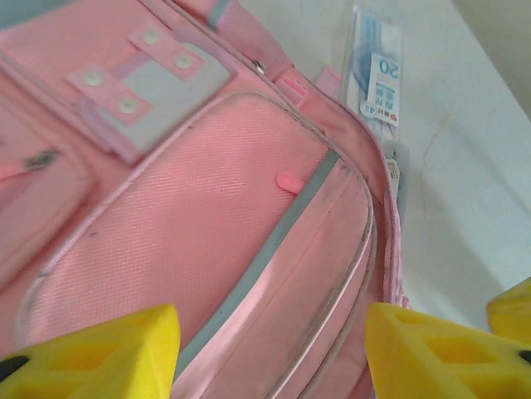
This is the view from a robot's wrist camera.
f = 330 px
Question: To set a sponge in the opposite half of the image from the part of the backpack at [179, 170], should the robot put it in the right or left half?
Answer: right

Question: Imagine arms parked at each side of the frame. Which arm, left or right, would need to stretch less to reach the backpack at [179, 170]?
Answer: left

